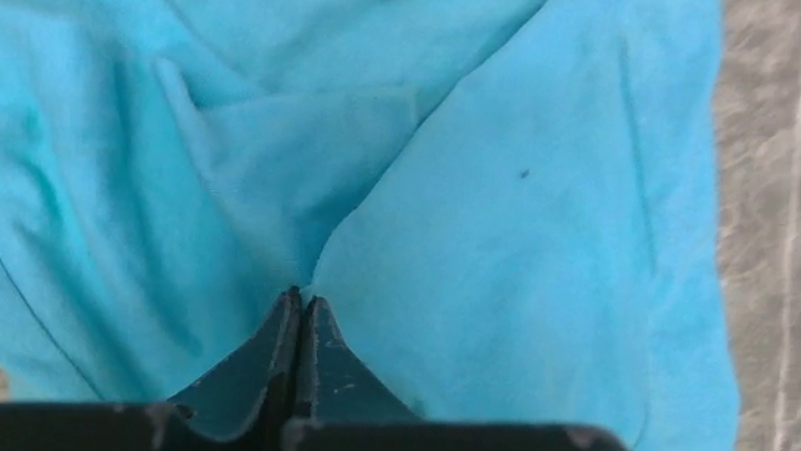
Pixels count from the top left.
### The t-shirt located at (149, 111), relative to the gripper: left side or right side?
Left, no doubt.

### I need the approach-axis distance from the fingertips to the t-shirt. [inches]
Roughly 1.9 inches.

